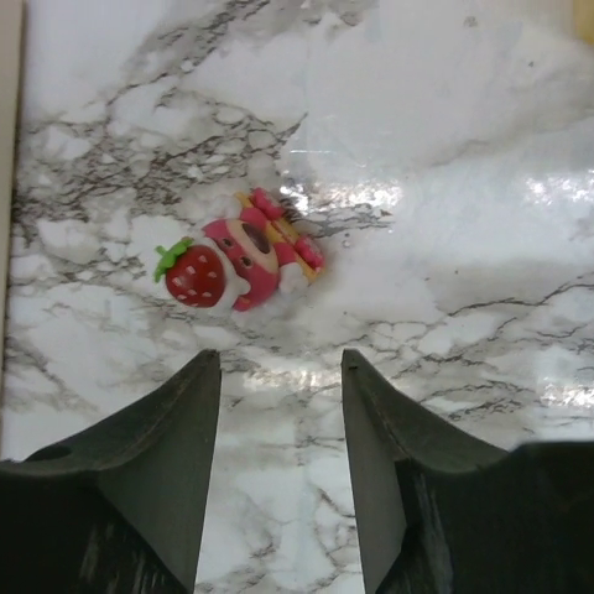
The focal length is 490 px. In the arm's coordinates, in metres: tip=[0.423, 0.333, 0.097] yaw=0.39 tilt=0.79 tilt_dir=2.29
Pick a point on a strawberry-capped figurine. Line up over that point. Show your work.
Strawberry-capped figurine: pixel (248, 256)
Going straight down, the gripper lands at: (338, 321)
Offset right in the image ≈ -0.018 m
Offset up in the image ≈ 0.031 m
Image right, in the arm's axes = (cos(yaw), sin(yaw)) = (cos(0.39), sin(0.39)) = (0.925, 0.380)
Image up, in the arm's axes = (-sin(yaw), cos(yaw)) = (-0.380, 0.925)
Move = offset right × image right + offset up × image up = -0.018 × (0.925, 0.380) + 0.031 × (-0.380, 0.925) = (-0.028, 0.022) m
Goal = tip + move = (0.423, 0.333) + (-0.028, 0.022) = (0.395, 0.355) m
Distance to move = √((-0.028)² + 0.022²) = 0.036 m
Lined up to begin with (within 0.02 m)? 0.036 ≥ 0.02, so no
